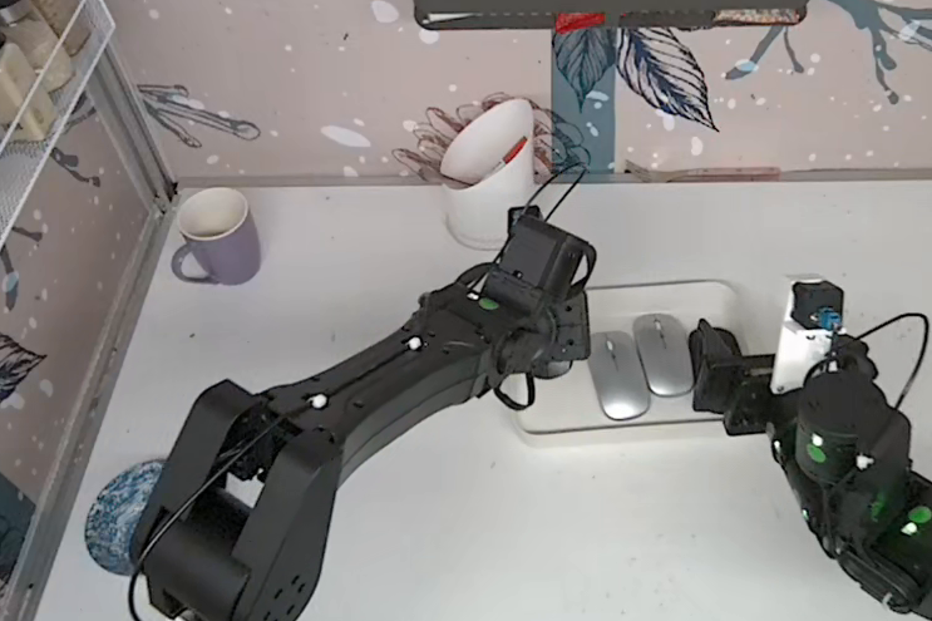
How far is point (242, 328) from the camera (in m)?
1.114
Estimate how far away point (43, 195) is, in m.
0.796
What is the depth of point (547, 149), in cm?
124.2
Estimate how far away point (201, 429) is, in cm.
51.3
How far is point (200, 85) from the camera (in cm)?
116.7
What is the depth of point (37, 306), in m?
0.999
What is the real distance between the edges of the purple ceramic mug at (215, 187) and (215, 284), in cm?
11.5
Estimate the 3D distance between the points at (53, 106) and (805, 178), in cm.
91.5
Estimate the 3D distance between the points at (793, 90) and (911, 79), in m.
0.151
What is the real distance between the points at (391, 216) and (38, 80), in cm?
46.9
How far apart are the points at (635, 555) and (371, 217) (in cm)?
55.3
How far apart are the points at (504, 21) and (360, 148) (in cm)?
39.1
